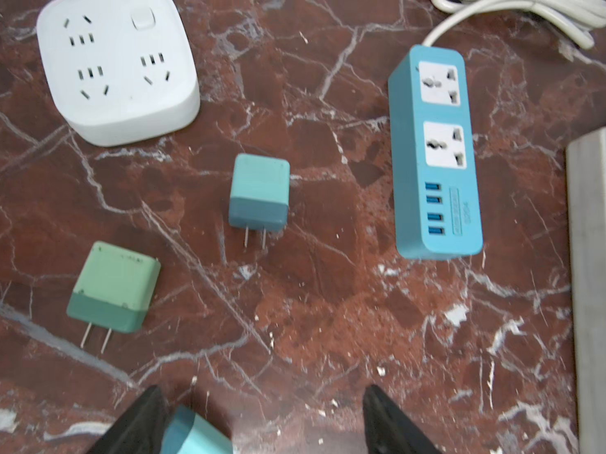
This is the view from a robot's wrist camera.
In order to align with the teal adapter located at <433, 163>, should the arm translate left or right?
right
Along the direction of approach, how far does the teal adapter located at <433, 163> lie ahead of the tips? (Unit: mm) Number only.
149
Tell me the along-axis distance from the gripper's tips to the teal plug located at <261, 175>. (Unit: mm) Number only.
134
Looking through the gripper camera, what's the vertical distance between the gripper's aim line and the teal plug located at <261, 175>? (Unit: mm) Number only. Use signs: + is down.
-41
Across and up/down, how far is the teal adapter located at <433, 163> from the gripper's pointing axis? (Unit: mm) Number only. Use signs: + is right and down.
(131, -46)
